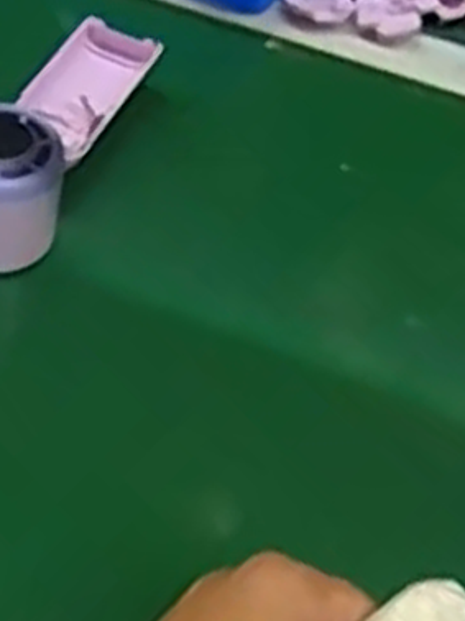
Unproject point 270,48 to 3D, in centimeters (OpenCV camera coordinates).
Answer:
(2.0, -14.0, 65.7)

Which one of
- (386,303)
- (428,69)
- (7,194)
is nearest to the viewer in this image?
(7,194)

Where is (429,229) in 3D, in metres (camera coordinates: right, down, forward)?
(0.093, -0.039, 0.597)

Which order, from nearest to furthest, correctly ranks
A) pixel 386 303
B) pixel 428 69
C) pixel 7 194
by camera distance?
1. pixel 7 194
2. pixel 386 303
3. pixel 428 69

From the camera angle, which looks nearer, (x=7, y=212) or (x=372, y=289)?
(x=7, y=212)

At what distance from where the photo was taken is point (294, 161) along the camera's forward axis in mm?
608

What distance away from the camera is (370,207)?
600 mm

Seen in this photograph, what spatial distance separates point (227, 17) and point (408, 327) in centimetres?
21.2

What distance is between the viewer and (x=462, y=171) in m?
0.62

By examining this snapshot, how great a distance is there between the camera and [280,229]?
58.7 cm

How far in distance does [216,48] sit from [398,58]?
0.11 m

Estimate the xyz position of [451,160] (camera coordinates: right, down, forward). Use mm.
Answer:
(108, -75, 624)

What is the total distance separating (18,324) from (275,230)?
12.9cm

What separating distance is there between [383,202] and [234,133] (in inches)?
3.14

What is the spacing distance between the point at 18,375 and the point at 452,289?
8.03 inches

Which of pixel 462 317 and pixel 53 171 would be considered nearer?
pixel 53 171

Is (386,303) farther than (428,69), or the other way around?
(428,69)

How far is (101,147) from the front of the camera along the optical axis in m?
0.59

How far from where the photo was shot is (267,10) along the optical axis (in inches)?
27.26

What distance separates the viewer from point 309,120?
0.62 m

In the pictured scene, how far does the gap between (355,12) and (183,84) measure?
0.13 m

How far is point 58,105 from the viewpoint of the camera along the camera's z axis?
1.928 ft

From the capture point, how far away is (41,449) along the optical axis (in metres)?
0.56
